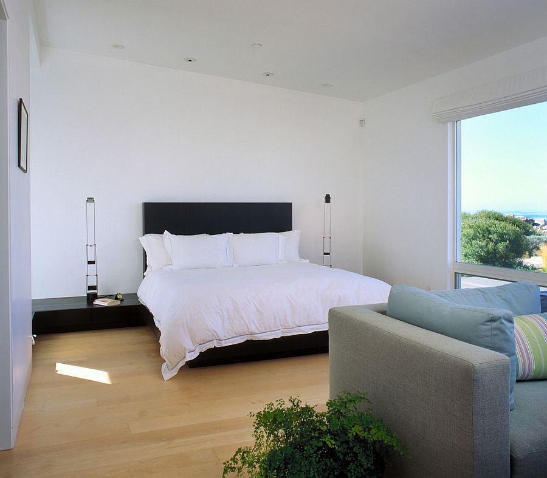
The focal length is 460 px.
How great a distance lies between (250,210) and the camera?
5.64 m

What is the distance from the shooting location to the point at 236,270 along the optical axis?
443cm

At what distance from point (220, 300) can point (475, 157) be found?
3.12 meters

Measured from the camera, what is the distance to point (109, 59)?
499 centimetres

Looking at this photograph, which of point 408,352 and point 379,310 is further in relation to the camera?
point 379,310

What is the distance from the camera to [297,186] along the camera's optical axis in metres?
6.05

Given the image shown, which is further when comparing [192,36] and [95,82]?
[95,82]

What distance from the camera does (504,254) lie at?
4527 millimetres

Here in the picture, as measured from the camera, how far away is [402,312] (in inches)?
82.5

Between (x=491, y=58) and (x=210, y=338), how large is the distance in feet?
12.2

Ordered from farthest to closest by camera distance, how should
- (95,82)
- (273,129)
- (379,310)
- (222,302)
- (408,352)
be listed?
(273,129)
(95,82)
(222,302)
(379,310)
(408,352)

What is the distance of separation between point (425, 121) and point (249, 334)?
3344 mm

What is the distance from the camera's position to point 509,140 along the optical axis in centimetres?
443

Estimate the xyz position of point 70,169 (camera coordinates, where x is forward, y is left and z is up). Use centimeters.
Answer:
(490, 216, 73)

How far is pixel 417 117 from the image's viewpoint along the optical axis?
5.42 metres

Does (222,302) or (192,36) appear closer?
(222,302)

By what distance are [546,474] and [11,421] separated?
236cm

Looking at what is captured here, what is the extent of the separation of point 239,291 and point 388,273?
302 centimetres

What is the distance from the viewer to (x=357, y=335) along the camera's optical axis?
205 cm

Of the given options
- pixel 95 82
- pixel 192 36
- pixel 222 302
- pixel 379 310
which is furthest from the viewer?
pixel 95 82

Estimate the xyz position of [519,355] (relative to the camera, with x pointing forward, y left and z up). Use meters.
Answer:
(1.97, -1.05, -0.50)

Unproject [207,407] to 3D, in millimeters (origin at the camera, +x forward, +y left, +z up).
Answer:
(2844, 406, -1039)

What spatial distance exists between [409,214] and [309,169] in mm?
1426
